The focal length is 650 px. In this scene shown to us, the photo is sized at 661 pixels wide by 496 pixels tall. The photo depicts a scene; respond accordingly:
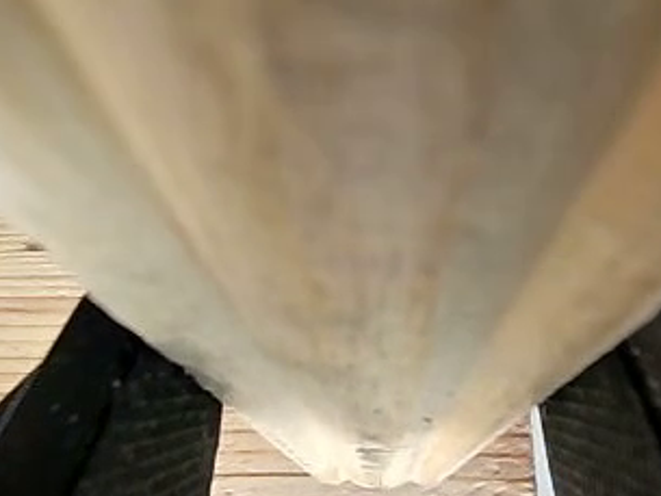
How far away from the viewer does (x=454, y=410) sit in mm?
74

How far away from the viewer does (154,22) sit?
0.04 m

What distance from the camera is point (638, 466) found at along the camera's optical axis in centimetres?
6.1

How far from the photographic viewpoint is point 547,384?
7.2cm

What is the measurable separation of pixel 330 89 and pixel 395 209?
1.2 centimetres

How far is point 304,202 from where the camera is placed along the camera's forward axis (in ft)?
0.16

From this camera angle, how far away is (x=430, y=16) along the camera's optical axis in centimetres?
3.6

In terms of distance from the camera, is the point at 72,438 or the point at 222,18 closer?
the point at 222,18

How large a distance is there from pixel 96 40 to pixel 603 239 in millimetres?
39

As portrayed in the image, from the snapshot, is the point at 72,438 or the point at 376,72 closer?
the point at 376,72

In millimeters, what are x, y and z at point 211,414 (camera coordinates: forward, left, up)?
(81, 14, -20)

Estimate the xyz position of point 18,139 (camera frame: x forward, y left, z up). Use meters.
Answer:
(0.048, 0.022, 0.008)

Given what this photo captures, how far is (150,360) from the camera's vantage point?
2.68 inches

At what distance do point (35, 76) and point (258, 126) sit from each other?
14 millimetres

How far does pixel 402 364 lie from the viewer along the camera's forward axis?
0.215ft

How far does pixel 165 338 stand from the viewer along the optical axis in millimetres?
68

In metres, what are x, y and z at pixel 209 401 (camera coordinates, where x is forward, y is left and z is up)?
(0.081, 0.015, -0.018)
